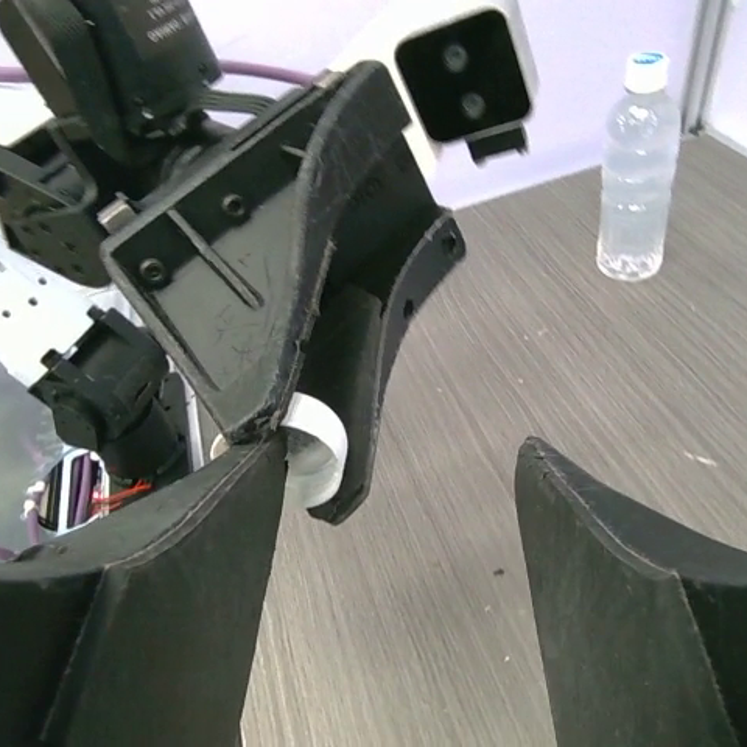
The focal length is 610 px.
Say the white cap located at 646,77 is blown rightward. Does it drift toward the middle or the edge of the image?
the edge
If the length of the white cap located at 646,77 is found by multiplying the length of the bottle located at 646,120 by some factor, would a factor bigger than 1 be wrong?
yes
